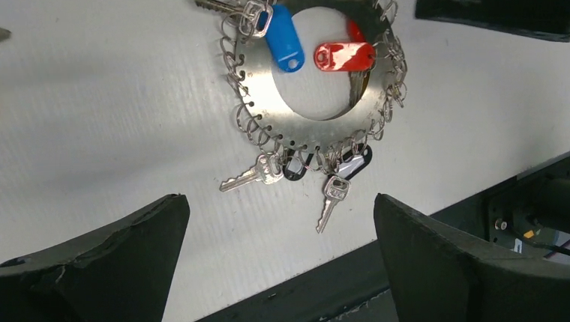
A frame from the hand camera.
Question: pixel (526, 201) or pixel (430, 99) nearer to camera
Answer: Pixel (430, 99)

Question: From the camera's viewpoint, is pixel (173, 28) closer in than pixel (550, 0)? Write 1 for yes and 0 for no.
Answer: 0

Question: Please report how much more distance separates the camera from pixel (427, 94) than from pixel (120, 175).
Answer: ~9.1 cm

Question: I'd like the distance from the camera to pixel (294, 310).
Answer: ~29.7 cm

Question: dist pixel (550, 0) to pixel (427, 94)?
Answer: ~15.9 cm

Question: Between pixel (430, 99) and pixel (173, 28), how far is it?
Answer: ~23.7 cm

